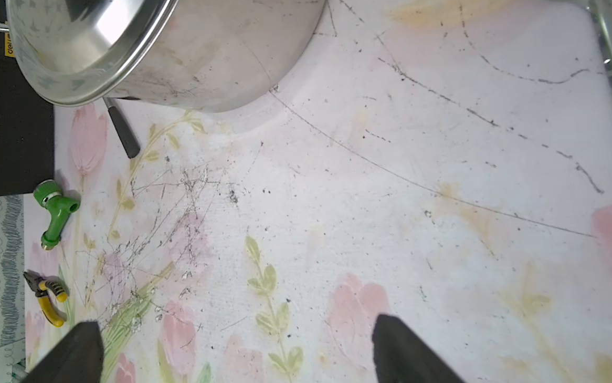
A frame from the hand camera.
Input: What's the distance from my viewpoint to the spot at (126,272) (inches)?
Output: ~17.9 in
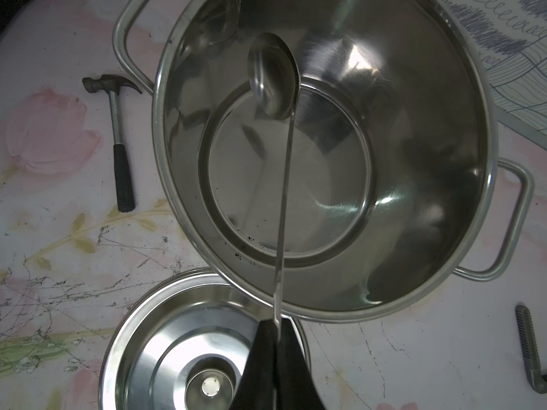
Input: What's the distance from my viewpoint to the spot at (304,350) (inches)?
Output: ~12.7 in
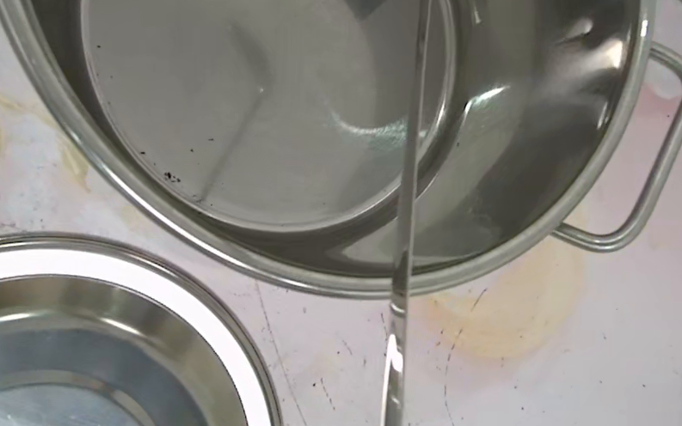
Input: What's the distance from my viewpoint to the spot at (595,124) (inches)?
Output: ~9.9 in
